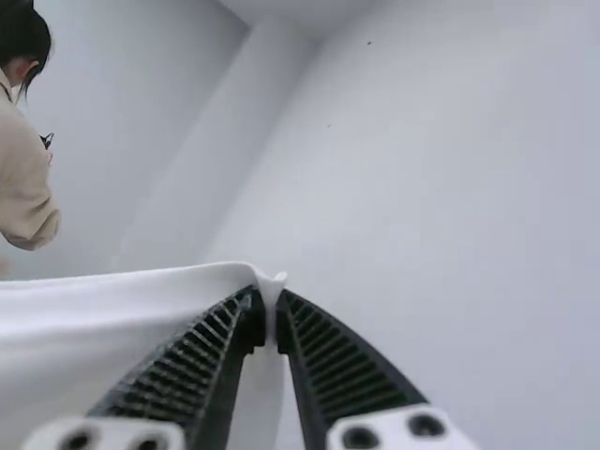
- Estimate the camera's range to the point at (498, 208). In centimetres, please.
- 43.2cm.
- how far away is the point at (100, 230) from the point at (517, 88)
In centimetres, please.
- 116.8cm
- depth from camera for the point at (545, 226)
In centimetres, please.
- I'd estimate 37.9cm.
